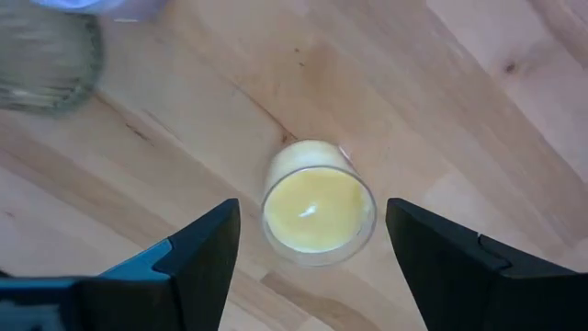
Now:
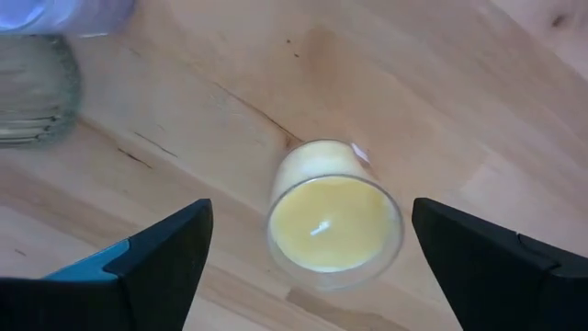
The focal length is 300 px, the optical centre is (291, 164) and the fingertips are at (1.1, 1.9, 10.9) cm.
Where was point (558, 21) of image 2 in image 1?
[510, 68]
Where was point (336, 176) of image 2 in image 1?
[328, 167]
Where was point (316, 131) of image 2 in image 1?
[309, 132]
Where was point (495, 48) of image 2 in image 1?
[462, 82]
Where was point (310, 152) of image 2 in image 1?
[303, 147]
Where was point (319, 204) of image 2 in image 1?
[308, 192]
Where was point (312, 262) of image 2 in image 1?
[295, 242]
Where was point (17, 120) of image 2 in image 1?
[38, 87]
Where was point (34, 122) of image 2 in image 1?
[53, 91]
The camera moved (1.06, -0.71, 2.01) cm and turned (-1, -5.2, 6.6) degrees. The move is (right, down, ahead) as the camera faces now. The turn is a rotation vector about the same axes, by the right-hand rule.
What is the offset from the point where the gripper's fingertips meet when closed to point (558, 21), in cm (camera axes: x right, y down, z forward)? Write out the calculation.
Match in image 1: (510, 68)
Lens distortion: small, but the shift is too small to rely on once the turn is undone
Depth ~ 12.3 cm
Right of the camera ~ 11.1 cm
Down from the camera ~ -5.9 cm
From the fingertips = (right, down, depth) - fingertips = (11.1, -5.9, 12.3) - (1.1, 1.9, 10.9) = (10.0, -7.8, 1.4) cm
Between the fingers? no
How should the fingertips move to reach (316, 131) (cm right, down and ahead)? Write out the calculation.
Match in image 1: (309, 132)
Lens distortion: small
With the camera's turn undone = (309, 132) rotated by (1, 5.2, -6.6) degrees = (332, 123)
Parallax in x = 332 - 316 = 16 px
Pixels from centre = 332 - 291 = 41 px
Depth = (focal length * move right - pixels from centre * move ahead) / parallax = (300 * 1.06 - 41 * 2.01) / 16 = (318 - 82.41) / 16 = 235.59 / 16 = 14.7 cm
Right of the camera = (x - centre x) * depth / focal length = (316 - 291) * 14.7 / 300 = 1.2 cm
Down from the camera = (y - centre y) * depth / focal length = (131 - 164) * 14.7 / 300 = -1.6 cm
From the fingertips = (right, down, depth) - fingertips = (1.2, -1.6, 14.7) - (1.1, 1.9, 10.9) = (0.1, -3.5, 3.8) cm
Between the fingers? no
